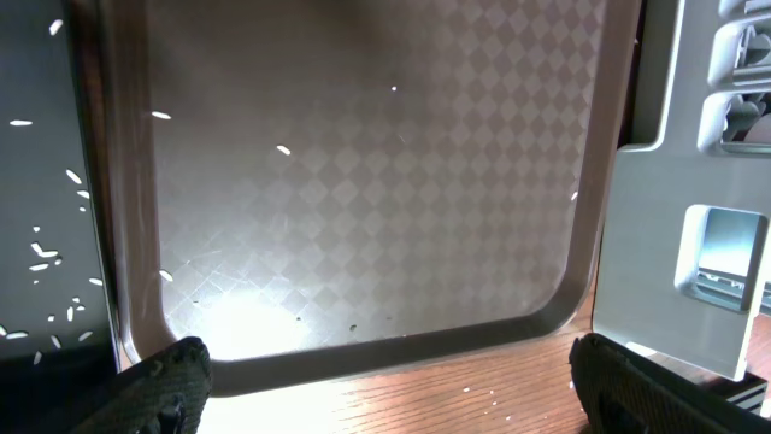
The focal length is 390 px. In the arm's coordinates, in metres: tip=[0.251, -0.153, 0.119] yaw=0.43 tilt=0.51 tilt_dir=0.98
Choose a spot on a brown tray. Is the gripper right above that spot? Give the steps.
Brown tray: pixel (378, 248)
Spot straight below the gripper: (284, 237)
Offset right in the image ≈ 0.054 m
Offset up in the image ≈ -0.012 m
Image right, in the arm's axes = (cos(yaw), sin(yaw)) = (cos(0.43), sin(0.43)) = (0.909, 0.417)
Image up, in the arm's axes = (-sin(yaw), cos(yaw)) = (-0.417, 0.909)
Move = offset right × image right + offset up × image up = 0.054 × (0.909, 0.417) + (-0.012) × (-0.417, 0.909) = (0.054, 0.012) m
New position = tip + move = (0.251, -0.153) + (0.054, 0.012) = (0.305, -0.141) m
Length of the move = √(0.054² + 0.012²) = 0.055 m
Lined up (within 0.02 m)? 0.055 ≥ 0.02, so no
